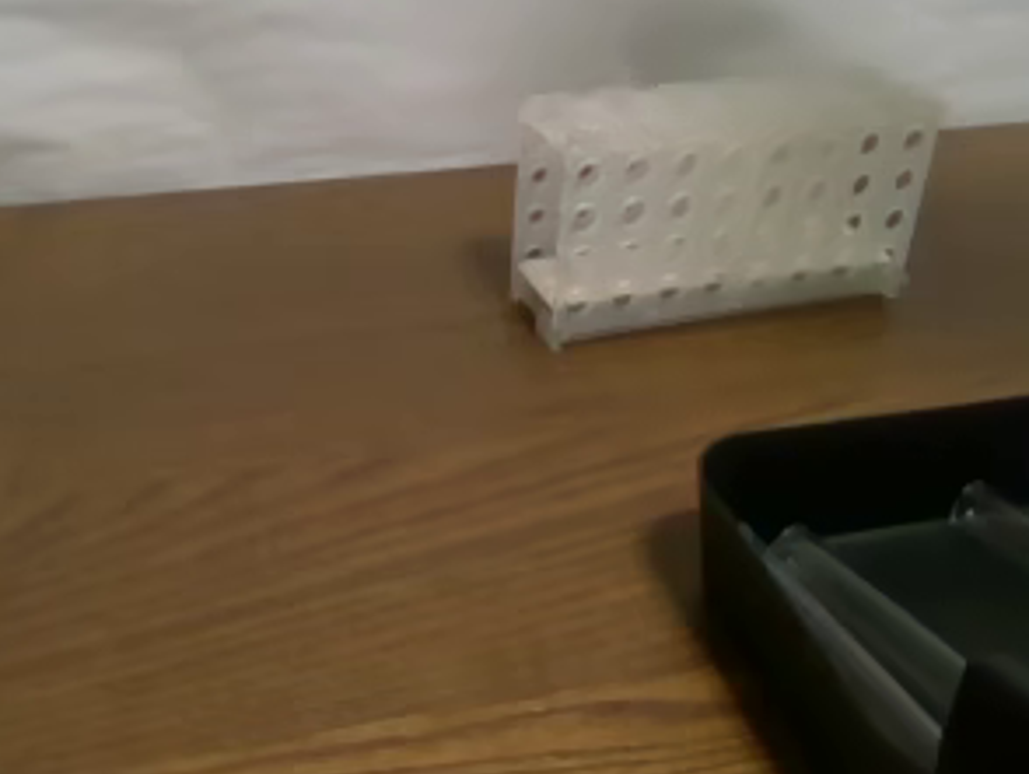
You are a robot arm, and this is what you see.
Before I go further, how long is the rack? Answer: 18.6 centimetres
Before I pick it up, is the rack wider than 30 centimetres? Answer: nope
